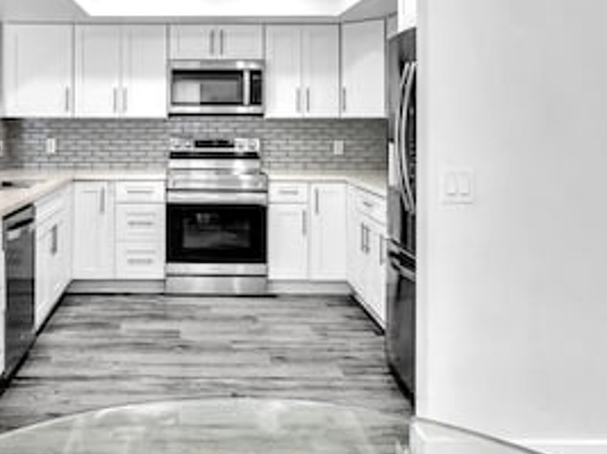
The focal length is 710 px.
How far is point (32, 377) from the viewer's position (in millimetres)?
3535

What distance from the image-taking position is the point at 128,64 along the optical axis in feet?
17.7

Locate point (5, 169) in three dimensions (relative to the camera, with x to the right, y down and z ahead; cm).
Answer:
(-241, -45, 544)

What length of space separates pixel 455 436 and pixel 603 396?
157 cm

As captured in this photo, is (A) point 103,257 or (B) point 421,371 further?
(A) point 103,257

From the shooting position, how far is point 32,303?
3.92 m

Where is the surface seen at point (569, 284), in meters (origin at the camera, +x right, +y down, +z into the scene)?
(0.96, 0.20, 2.91)

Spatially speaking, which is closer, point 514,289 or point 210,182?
point 514,289

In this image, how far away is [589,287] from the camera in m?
2.92

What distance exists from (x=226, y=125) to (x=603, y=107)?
11.4ft

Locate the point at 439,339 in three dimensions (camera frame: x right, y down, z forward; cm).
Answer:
(48, 40, 286)

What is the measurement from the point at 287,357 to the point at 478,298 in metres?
1.50

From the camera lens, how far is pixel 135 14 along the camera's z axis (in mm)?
5060

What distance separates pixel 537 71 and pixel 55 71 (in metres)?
3.84

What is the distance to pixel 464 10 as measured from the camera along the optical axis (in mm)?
2691

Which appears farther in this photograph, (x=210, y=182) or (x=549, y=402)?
(x=210, y=182)

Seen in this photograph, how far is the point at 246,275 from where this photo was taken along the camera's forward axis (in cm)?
535

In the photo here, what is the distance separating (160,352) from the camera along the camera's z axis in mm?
4036

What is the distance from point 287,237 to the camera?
538cm

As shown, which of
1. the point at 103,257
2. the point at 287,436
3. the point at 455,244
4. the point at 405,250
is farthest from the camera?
the point at 103,257

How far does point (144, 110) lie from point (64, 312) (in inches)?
67.5

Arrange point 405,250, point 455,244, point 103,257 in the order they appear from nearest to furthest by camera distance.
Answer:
point 455,244, point 405,250, point 103,257

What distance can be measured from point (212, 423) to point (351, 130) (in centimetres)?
456
